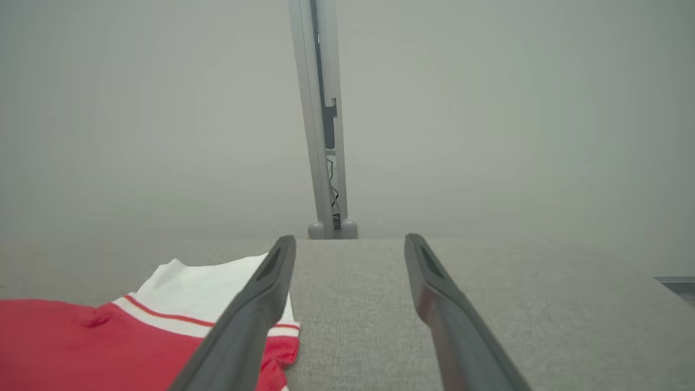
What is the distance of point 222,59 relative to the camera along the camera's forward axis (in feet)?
1.669

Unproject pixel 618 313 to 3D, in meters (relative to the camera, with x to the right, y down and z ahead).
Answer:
(0.223, 0.096, 0.208)

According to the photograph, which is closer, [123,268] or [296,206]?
[123,268]

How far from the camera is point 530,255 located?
0.940 feet

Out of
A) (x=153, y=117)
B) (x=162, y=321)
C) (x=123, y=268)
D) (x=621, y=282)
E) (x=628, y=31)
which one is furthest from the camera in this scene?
(x=153, y=117)

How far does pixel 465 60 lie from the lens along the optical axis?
485 millimetres

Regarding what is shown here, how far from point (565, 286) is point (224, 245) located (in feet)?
1.209

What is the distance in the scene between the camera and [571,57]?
467 millimetres

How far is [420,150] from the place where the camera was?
0.552 m

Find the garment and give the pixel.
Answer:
(77, 351)

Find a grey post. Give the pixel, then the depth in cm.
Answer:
(322, 120), 55.1 cm

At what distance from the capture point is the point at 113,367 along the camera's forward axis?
0.563ft

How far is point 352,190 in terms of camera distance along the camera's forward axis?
0.603 meters

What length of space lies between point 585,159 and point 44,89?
1.094 m

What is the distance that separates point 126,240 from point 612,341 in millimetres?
539

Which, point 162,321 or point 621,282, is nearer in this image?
point 162,321

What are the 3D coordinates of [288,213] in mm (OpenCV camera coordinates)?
(-136, 42, 628)

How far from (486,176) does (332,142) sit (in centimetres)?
32.1

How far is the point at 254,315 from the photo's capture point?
6.9 centimetres
